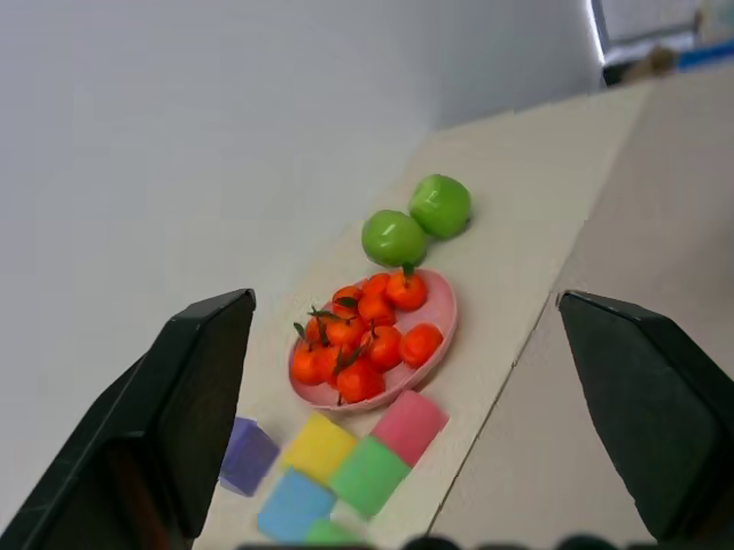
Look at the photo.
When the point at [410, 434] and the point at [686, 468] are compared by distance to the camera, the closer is the point at [686, 468].
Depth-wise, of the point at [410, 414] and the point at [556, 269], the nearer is the point at [410, 414].
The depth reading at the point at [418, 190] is 55.8 cm.
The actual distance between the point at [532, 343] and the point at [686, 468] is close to 32.5 cm.
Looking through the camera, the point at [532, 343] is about 37.5 cm away.
